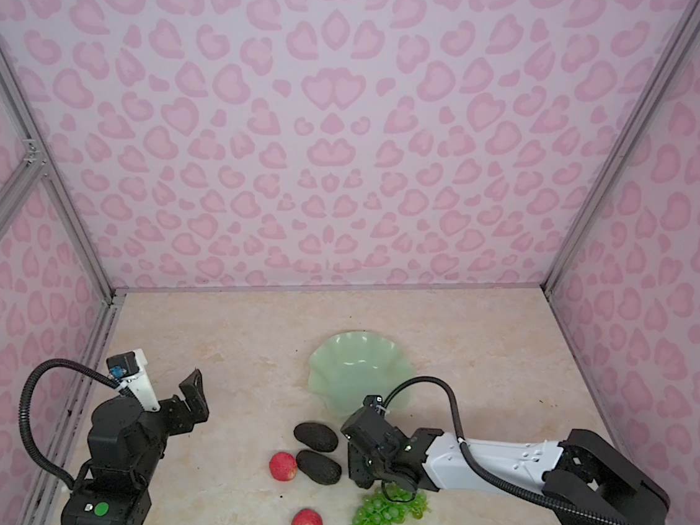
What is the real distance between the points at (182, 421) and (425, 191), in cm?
74.3
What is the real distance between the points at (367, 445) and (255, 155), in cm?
64.7
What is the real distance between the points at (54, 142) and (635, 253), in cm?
122.4
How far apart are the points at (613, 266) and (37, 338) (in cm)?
126.3
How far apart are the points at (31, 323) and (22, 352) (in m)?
0.063
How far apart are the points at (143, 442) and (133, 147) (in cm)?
67.4
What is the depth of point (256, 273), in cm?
124.0
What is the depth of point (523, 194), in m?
1.057
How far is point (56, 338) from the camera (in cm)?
105.6
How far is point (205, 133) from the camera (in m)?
0.950
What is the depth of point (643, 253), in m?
0.947
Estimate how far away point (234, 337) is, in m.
1.136
